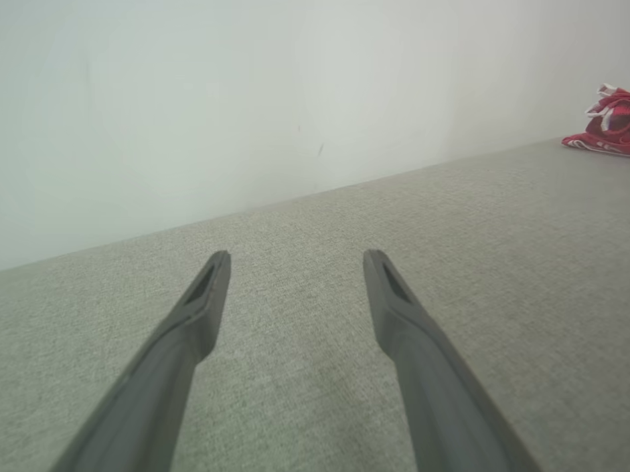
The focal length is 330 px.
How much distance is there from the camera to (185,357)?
0.072m

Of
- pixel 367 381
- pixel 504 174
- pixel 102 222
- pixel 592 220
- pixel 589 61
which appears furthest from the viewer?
pixel 589 61

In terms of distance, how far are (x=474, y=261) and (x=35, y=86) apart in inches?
16.89

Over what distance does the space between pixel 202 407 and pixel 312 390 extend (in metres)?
0.042

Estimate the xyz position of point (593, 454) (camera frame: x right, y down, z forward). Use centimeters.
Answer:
(9.1, 7.1, 10.2)

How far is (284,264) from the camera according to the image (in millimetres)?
200

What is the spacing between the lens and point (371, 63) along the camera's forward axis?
47.1cm

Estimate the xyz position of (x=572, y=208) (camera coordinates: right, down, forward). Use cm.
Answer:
(19.8, -2.1, 25.7)

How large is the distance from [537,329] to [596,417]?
0.139 ft

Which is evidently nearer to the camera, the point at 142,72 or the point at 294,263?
the point at 294,263

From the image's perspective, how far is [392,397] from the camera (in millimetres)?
120

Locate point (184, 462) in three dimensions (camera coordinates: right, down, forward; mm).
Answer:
(-43, 76, 100)

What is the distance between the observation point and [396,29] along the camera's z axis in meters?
0.468

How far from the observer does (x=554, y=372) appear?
0.129m

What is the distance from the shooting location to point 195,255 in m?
0.217

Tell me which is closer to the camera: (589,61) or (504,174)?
(504,174)

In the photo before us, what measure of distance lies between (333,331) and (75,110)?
0.369 meters

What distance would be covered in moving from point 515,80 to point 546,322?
2.021ft

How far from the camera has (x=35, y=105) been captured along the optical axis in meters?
0.312

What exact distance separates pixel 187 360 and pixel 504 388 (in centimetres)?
11.7

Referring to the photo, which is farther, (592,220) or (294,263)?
(592,220)

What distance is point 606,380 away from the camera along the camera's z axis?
12.6cm

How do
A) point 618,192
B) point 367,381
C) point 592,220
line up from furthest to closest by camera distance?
point 618,192, point 592,220, point 367,381
